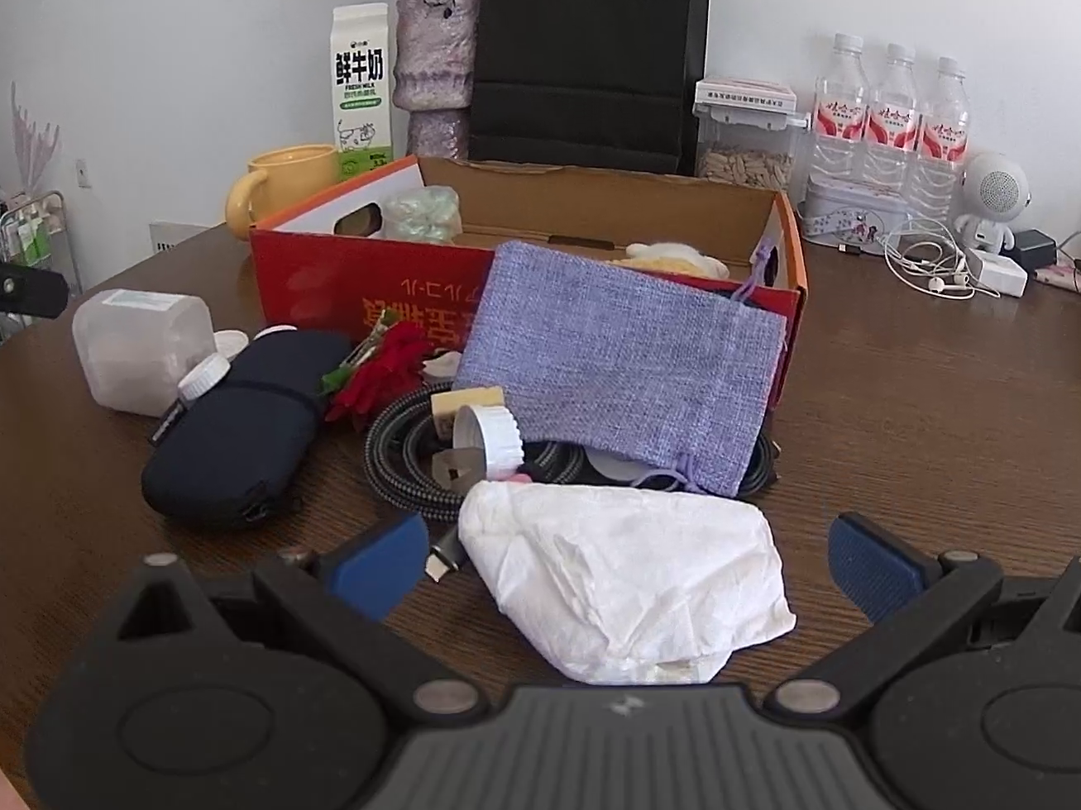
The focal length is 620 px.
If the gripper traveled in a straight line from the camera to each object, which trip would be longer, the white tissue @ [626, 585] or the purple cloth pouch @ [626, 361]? The purple cloth pouch.
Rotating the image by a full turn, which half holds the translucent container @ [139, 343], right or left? Left.
